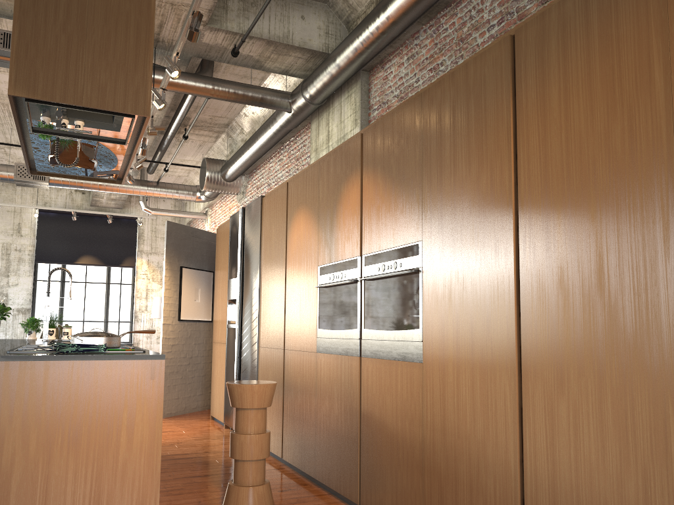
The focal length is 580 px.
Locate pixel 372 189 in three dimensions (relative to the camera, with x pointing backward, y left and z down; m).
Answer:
(-4.51, -0.27, -0.63)

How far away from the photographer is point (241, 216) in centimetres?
788

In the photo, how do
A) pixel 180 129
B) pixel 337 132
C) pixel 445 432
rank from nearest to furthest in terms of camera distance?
pixel 445 432, pixel 337 132, pixel 180 129

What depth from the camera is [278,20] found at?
21.9 ft

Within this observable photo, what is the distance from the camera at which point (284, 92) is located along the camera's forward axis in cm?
750

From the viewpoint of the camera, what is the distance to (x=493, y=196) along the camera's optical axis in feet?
10.5

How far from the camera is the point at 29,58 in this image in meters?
2.87

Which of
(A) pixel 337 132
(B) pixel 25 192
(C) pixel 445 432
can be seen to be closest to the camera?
(C) pixel 445 432

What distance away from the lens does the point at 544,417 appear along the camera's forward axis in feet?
9.10

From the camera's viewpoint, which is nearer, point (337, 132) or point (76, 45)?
point (76, 45)

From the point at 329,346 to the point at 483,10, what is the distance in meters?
3.11

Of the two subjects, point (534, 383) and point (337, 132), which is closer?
point (534, 383)

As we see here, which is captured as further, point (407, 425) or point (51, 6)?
point (407, 425)

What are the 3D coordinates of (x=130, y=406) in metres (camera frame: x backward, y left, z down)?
(-2.87, 1.01, 0.66)

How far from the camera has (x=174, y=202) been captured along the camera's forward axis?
1670cm

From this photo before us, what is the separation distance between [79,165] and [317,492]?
3252 millimetres

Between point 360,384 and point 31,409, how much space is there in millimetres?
2454

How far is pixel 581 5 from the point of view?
270cm

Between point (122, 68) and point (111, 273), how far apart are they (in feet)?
45.5

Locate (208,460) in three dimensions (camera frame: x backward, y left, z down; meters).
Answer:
(-6.21, 1.36, 2.02)

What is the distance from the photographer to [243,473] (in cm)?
454

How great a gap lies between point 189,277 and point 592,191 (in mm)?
8073

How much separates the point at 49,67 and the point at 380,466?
3228 millimetres
